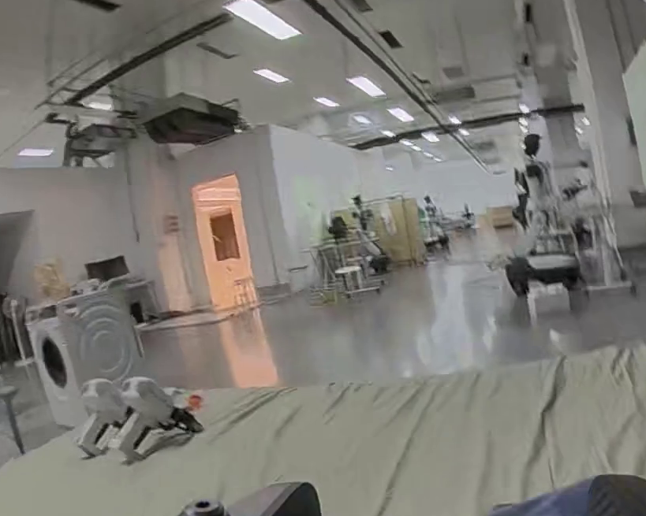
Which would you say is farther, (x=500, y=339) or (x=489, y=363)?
(x=500, y=339)

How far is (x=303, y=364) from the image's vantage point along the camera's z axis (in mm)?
3581

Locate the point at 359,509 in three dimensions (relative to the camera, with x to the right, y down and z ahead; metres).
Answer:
(0.035, 0.374, 0.606)

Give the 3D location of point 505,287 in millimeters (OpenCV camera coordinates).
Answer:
(1976, 312, 4575)

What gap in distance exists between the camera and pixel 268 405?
117.4 centimetres

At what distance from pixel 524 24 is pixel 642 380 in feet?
25.372

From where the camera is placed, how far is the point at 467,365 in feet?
8.627

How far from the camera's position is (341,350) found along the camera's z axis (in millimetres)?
3709

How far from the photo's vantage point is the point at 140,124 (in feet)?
24.258

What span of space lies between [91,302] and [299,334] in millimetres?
2375

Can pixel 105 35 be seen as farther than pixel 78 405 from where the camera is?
Yes

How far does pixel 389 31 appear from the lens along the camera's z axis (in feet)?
26.180

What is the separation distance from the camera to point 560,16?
5928 mm

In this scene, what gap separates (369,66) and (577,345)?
6.729 meters

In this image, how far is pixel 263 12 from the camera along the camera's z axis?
4502 millimetres

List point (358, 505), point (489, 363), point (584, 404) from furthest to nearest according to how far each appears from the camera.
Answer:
point (489, 363), point (584, 404), point (358, 505)

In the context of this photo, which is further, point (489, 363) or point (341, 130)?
point (341, 130)

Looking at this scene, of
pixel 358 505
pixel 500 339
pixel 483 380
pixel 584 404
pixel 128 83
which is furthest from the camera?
pixel 128 83

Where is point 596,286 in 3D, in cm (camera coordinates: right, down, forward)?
(241.6, 23.8, 346.0)

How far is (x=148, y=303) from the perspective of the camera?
7854 millimetres

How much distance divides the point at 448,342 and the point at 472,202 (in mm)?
4780

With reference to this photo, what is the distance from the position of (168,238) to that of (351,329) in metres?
5.024

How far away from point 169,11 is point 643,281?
303.86 inches
